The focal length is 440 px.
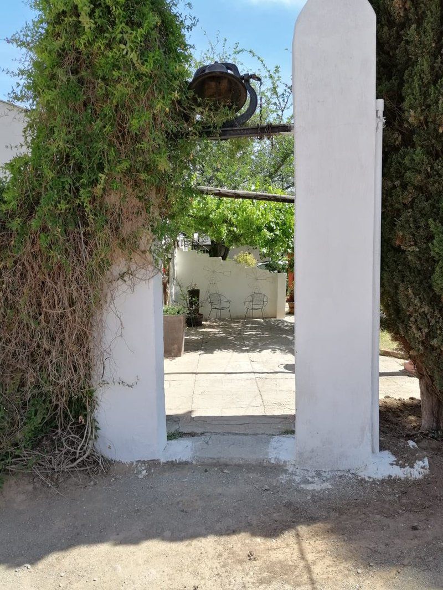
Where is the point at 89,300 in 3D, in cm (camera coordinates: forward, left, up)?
(345, 103, -5)

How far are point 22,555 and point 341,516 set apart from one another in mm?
2093

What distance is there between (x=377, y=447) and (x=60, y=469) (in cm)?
257

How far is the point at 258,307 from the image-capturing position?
14539 millimetres

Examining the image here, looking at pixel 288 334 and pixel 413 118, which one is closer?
pixel 413 118

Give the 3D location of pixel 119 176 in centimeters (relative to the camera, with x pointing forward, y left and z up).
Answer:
(329, 76, 88)

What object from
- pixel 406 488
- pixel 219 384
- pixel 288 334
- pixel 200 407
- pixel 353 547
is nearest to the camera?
pixel 353 547

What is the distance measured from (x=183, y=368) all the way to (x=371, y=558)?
505 centimetres

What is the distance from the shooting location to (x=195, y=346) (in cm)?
948

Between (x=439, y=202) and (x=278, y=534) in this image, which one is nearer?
(x=278, y=534)

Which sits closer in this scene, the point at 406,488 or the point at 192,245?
the point at 406,488

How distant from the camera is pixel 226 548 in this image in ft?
9.13

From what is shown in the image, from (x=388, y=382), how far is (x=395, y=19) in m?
4.48

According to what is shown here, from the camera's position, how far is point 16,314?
11.5 feet

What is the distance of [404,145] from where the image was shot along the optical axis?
3.89m

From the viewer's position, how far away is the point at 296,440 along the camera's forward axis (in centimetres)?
360

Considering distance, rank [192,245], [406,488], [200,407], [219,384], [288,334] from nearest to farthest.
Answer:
1. [406,488]
2. [200,407]
3. [219,384]
4. [288,334]
5. [192,245]

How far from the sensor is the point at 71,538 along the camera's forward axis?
9.53 ft

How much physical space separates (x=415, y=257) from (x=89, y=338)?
278 centimetres

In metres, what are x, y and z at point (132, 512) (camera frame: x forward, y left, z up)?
(3.14, 0.64, -1.55)

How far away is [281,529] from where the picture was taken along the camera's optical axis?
293cm

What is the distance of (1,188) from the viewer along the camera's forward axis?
11.7 feet

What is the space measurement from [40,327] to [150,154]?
161cm
